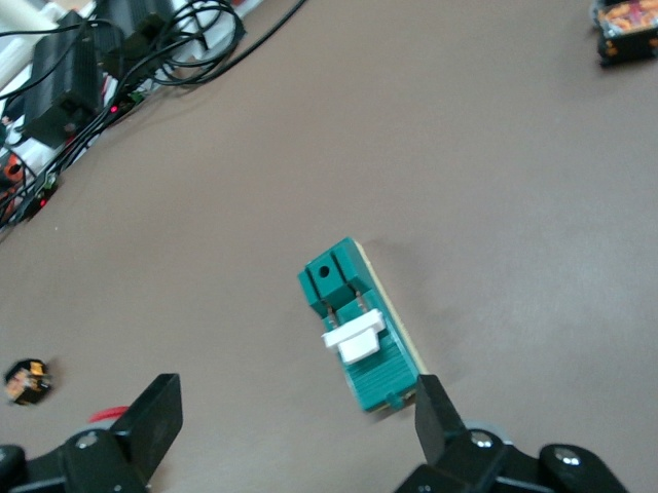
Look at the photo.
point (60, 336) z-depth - 47.8 cm.
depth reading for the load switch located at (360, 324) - 24.8 cm.
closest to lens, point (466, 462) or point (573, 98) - Point (466, 462).
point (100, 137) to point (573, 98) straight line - 62.3 cm.
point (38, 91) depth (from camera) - 64.9 cm.
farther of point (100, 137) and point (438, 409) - Point (100, 137).
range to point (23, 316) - 53.4 cm.
